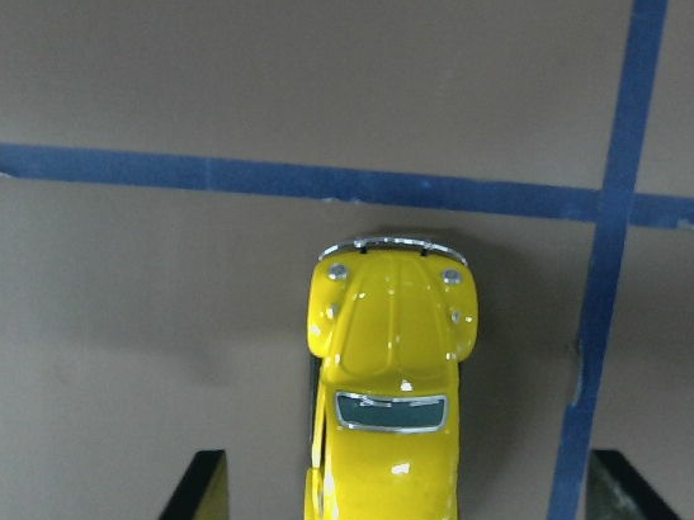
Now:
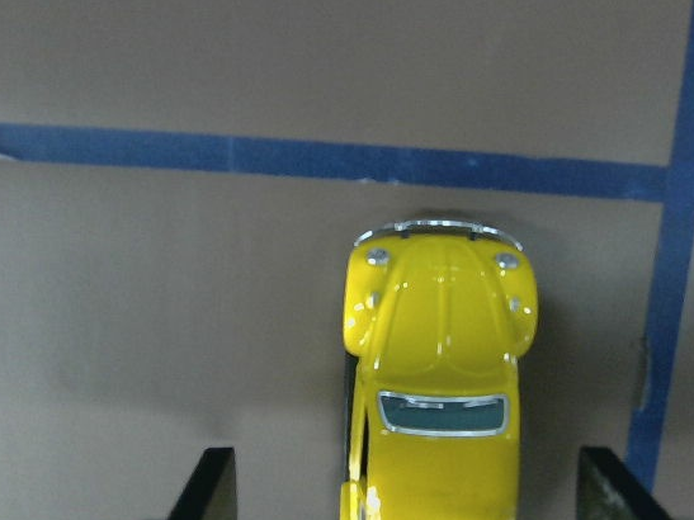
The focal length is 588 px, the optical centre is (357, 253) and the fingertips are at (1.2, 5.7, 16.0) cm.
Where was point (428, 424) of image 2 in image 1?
[377, 421]
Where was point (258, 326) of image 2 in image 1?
[233, 326]
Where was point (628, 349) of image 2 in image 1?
[563, 351]
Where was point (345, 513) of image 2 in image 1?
[309, 493]
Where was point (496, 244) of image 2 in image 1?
[444, 260]
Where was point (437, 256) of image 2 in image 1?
[390, 272]
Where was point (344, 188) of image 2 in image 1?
[311, 206]
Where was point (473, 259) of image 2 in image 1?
[422, 274]
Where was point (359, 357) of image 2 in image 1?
[321, 358]
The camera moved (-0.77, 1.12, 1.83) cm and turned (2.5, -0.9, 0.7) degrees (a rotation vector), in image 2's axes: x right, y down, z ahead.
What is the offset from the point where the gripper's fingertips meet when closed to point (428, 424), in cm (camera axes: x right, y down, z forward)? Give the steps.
In image 1: (377, 421)
Lens distortion: small
Corrected for the turn = (377, 421) rotated by (-2.5, 0.9, -0.7) degrees = (389, 449)
Disparity in x = 389 − 428 = -39 px
Pixels from centre = 389 − 357 = 32 px
Depth = (focal length × move right − pixels from centre × move ahead) / disparity = (588 × (-0.77) − 32 × 1.83) / (-39) = (-452.76 − 58.56) / (-39) = -511.32 / (-39) = 13.1 cm
Right of the camera = (x − centre x) × depth / focal length = (428 − 357) × 13.1 / 588 = 1.6 cm
Down from the camera = (y − centre y) × depth / focal length = (424 − 253) × 13.1 / 588 = 3.8 cm
Offset = (right, down, depth) − fingertips = (1.6, 3.8, 13.1) − (1.2, 5.7, 16.0) = (0.4, -1.9, -2.9) cm
Would closing now pinch that exact spot? no
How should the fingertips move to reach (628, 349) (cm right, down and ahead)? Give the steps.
In image 1: (563, 351)
Lens distortion: small
Corrected for the turn = (563, 351) rotated by (-2.5, 0.9, -0.7) degrees = (577, 376)
Disparity in x = 577 − 628 = -51 px
Pixels from centre = 577 − 357 = 220 px
Depth = (focal length × move right − pixels from centre × move ahead) / disparity = (588 × (-0.77) − 220 × 1.83) / (-51) = (-452.76 − 402.6) / (-51) = -855.36 / (-51) = 16.8 cm
Right of the camera = (x − centre x) × depth / focal length = (628 − 357) × 16.8 / 588 = 7.7 cm
Down from the camera = (y − centre y) × depth / focal length = (349 − 253) × 16.8 / 588 = 2.7 cm
Offset = (right, down, depth) − fingertips = (7.7, 2.7, 16.8) − (1.2, 5.7, 16.0) = (6.5, -3.0, 0.8) cm
Would closing now pinch that exact spot? no
